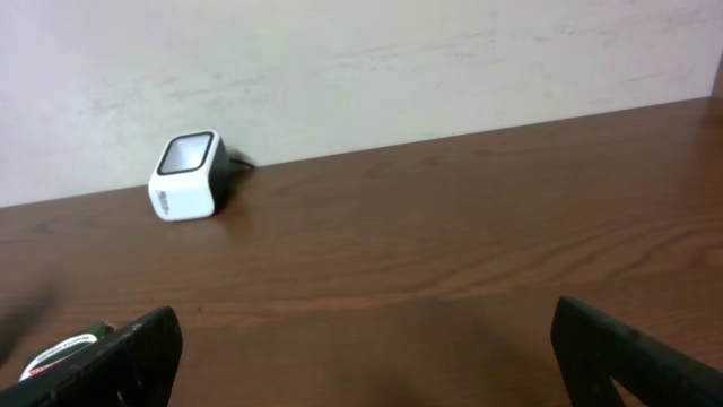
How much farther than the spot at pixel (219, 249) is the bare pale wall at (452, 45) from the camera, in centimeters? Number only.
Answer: 9.7
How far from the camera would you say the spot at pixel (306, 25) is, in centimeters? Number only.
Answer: 51.2
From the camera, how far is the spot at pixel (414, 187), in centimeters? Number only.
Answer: 47.9
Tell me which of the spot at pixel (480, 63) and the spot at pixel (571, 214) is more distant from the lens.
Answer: spot at pixel (480, 63)
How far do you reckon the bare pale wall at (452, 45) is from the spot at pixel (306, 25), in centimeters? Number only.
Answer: 21.0
